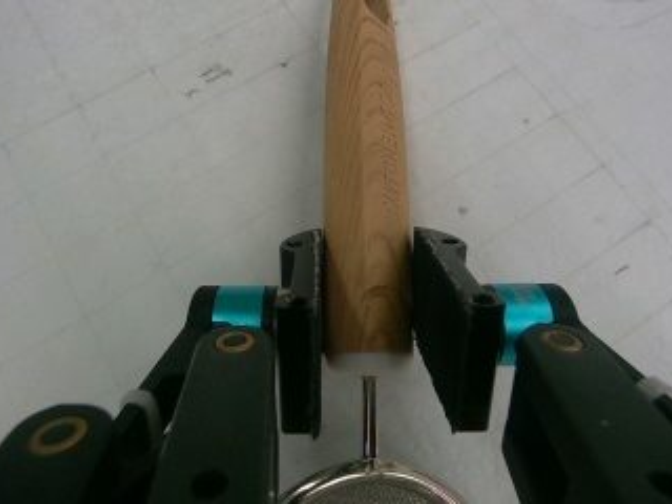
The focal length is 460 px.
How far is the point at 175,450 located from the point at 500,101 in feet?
0.424

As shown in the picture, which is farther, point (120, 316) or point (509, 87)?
point (509, 87)

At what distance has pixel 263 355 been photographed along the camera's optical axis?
0.063m

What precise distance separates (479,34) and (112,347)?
14.1 centimetres

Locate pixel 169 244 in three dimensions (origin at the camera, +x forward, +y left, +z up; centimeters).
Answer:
(12.3, 4.5, 0.2)

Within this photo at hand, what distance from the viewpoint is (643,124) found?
0.136 meters

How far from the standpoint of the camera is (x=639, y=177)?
0.432 ft

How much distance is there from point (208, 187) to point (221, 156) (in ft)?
0.033

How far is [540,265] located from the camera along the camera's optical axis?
0.406 ft

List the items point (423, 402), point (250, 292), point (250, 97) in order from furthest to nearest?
point (250, 97) → point (423, 402) → point (250, 292)

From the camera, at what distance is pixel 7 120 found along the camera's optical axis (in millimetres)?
131

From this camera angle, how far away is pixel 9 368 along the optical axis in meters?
0.113

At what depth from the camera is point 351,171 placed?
0.097m

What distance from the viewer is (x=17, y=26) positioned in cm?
14.0

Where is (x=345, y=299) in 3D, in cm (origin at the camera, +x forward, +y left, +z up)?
(9.0, -0.2, -0.9)

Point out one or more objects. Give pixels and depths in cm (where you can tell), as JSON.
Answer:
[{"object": "fine metal mesh", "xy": [370, 492]}, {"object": "wooden handle", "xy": [364, 179], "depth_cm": 9.5}]

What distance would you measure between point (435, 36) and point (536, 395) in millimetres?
118

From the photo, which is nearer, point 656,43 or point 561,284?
point 561,284
